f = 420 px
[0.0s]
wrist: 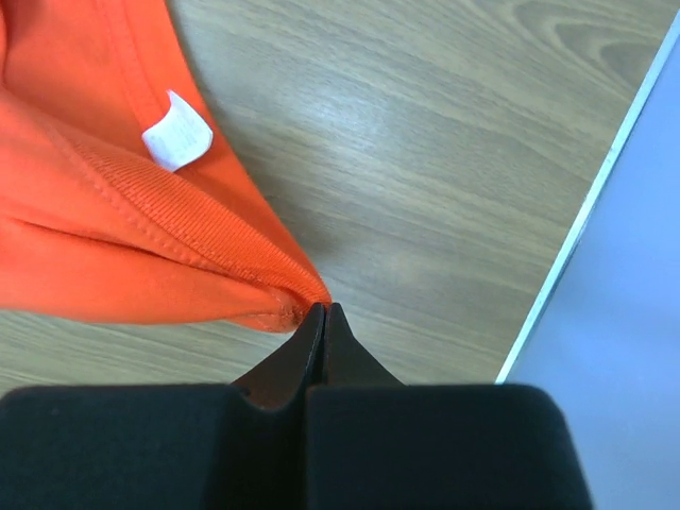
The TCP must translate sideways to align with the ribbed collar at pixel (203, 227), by 0.05 meters left.
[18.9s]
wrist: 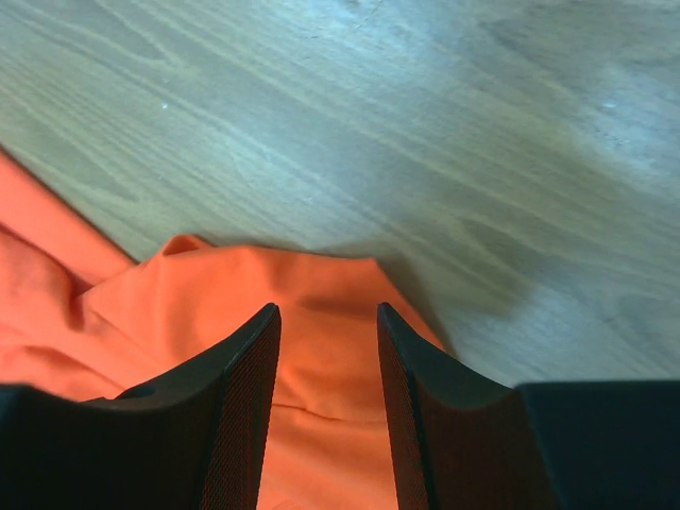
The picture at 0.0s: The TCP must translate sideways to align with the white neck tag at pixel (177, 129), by 0.07 meters left.
